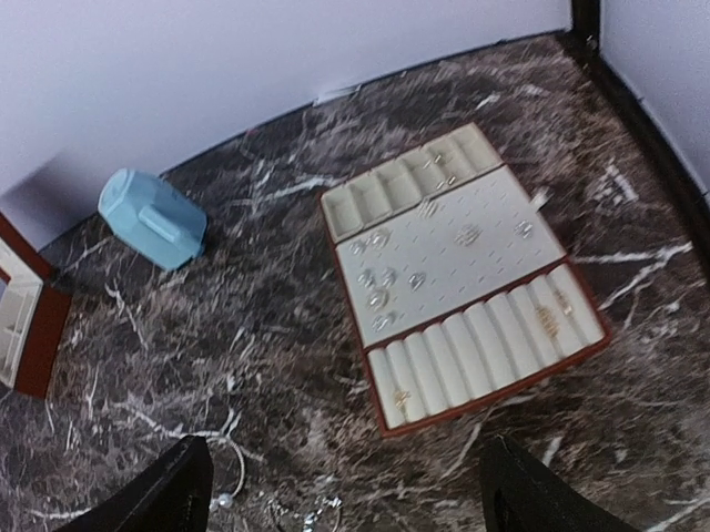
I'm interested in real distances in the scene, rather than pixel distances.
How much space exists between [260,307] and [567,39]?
18.03 inches

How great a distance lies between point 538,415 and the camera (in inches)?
8.15

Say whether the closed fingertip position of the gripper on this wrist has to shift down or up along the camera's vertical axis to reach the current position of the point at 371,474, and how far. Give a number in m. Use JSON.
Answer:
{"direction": "down", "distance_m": 0.090}

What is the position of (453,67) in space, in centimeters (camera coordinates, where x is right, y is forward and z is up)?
(12.3, 37.8, 22.6)

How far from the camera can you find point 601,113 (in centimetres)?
27.7

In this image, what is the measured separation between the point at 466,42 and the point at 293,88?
0.750 ft

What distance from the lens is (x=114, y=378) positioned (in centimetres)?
37.8

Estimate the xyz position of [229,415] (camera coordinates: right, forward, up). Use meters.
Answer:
(-0.098, 0.297, -0.126)

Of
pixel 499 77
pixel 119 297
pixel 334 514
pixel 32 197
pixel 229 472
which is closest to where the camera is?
pixel 334 514

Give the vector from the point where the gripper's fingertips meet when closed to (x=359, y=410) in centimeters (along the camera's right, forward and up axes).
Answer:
(1.1, 16.4, -5.0)

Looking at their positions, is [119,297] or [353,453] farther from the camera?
[119,297]

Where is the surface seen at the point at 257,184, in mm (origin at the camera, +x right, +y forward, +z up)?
(-97, 413, 92)

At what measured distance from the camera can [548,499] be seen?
60 millimetres

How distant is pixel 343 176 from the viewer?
0.36m

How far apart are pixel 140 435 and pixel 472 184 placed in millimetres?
391

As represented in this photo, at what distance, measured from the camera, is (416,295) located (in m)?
0.26

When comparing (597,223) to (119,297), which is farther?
(119,297)

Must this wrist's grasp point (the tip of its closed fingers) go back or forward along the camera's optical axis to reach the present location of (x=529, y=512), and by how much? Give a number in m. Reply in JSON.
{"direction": "back", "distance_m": 0.026}

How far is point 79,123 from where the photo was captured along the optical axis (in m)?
0.45

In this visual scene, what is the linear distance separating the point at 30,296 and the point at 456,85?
0.75m

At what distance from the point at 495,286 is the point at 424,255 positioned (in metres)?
0.06

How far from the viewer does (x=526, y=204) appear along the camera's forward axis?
0.25 metres

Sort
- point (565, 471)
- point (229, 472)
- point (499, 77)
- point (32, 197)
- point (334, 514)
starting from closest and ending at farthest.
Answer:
point (565, 471) < point (334, 514) < point (229, 472) < point (499, 77) < point (32, 197)

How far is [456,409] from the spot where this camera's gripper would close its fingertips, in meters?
0.14

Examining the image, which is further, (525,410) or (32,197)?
(32,197)

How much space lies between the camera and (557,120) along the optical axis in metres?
0.29

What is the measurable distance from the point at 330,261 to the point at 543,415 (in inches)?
8.18
